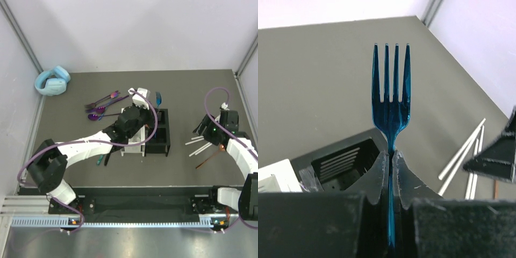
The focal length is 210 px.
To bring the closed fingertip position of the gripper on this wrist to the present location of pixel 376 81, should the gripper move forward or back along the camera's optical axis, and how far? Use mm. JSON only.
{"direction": "back", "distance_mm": 19}

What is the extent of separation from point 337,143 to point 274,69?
28.4 cm

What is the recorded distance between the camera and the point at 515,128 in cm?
27.4

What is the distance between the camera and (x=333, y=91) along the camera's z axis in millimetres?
435

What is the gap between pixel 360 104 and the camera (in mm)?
440

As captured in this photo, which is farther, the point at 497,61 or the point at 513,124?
the point at 497,61

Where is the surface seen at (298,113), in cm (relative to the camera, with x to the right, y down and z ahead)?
(-16.2, -2.8, 38.5)

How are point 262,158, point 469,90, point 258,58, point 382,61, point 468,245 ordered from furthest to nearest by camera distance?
point 469,90 → point 382,61 → point 258,58 → point 262,158 → point 468,245

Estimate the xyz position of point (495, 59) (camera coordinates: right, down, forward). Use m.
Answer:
(0.310, -0.196, 0.589)

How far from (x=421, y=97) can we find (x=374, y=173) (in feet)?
1.39

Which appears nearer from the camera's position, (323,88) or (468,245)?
(468,245)

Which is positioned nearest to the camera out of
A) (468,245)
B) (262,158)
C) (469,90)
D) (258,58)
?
(468,245)

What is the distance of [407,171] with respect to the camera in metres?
0.10

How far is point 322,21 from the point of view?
53.2 cm

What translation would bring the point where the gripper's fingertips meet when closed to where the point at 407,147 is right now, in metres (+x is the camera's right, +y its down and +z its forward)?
(0.037, 0.019, 0.269)

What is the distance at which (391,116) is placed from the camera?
0.431 feet

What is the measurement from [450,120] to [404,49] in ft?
0.79

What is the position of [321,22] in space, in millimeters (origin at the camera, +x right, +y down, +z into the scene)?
(-167, -271, 534)

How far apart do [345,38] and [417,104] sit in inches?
9.85

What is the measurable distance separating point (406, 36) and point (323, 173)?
0.50 metres

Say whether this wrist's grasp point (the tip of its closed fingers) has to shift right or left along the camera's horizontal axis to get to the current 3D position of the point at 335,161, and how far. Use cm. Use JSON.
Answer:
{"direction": "left", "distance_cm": 6.6}

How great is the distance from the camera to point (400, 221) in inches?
1.98

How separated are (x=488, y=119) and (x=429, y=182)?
0.870 feet

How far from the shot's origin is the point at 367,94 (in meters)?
0.46

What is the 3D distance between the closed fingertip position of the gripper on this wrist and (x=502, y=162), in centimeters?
19.8

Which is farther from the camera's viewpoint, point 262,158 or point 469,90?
point 469,90

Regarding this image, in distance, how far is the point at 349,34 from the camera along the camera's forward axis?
54.4cm
